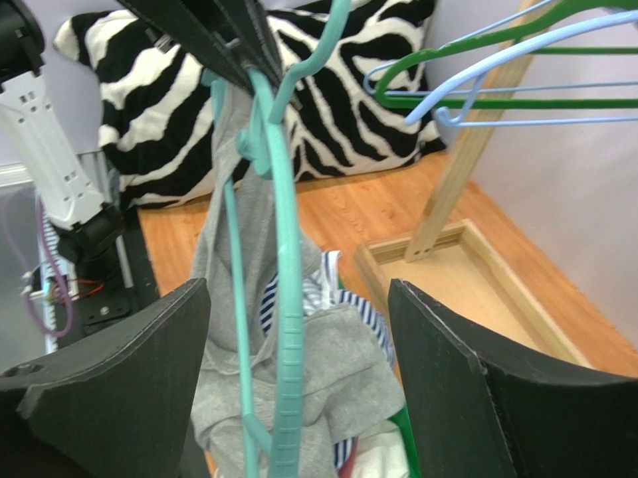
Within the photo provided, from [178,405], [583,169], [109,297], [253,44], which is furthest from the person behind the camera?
[583,169]

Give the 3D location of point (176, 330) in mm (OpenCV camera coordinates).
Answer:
(-36, 23, 108)

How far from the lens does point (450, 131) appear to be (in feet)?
3.243

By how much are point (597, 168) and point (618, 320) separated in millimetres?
266

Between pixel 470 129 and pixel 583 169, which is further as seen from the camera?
pixel 583 169

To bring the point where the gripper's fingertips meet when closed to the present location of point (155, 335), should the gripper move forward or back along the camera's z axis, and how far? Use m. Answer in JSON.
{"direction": "back", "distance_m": 0.056}

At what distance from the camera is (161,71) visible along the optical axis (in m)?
0.676

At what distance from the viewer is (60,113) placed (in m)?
0.781

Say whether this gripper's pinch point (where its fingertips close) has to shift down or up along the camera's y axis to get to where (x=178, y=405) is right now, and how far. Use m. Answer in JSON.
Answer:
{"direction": "down", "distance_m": 0.027}

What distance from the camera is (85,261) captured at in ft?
1.981

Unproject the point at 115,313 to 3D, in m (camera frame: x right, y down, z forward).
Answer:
(-0.308, 0.112, 0.635)

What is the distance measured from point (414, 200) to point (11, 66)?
71.3cm

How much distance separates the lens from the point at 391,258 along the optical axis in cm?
77.6

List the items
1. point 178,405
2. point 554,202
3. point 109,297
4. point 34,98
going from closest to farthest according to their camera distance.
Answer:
point 178,405 < point 34,98 < point 109,297 < point 554,202

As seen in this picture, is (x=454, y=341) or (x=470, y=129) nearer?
(x=454, y=341)

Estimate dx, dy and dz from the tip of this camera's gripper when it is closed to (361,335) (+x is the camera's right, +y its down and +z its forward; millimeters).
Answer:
(54, 92, 337)

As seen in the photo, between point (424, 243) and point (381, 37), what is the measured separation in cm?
40.0

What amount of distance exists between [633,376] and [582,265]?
0.195 m

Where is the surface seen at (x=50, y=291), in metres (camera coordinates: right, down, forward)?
(-0.419, 0.081, 0.646)

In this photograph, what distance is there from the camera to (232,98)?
0.975 feet

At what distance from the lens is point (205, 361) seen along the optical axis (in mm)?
460

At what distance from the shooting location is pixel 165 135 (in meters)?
0.706

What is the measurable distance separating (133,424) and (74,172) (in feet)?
1.756

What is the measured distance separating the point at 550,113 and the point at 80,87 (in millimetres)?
850

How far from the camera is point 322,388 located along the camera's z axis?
46.6 cm

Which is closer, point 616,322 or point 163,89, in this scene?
point 163,89

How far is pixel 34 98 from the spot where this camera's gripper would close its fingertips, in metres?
0.458
